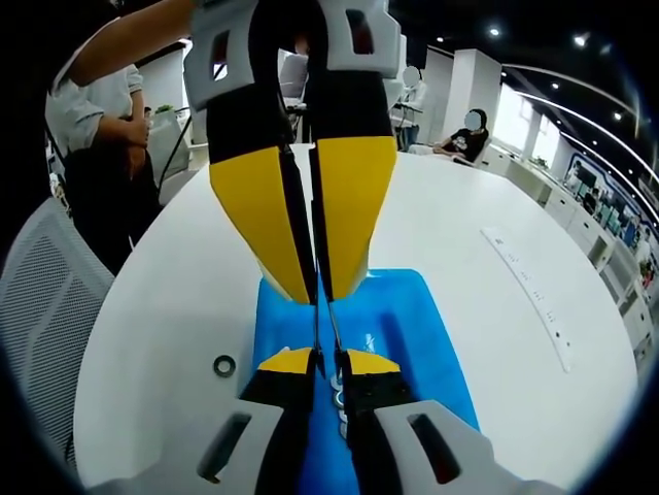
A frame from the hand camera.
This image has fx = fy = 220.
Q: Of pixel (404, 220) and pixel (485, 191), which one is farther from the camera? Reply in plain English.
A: Pixel (485, 191), it's more distant.
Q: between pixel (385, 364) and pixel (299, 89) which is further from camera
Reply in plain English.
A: Pixel (299, 89) sits farther back.
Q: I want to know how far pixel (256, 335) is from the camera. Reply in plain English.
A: The camera is 11.8 centimeters from pixel (256, 335).
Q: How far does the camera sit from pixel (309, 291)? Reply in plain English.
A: Close to 6.7 centimeters.
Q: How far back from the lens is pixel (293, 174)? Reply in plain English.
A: Roughly 5.9 centimeters from the viewpoint.
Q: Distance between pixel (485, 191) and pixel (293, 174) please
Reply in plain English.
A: That's roughly 66.6 centimeters.
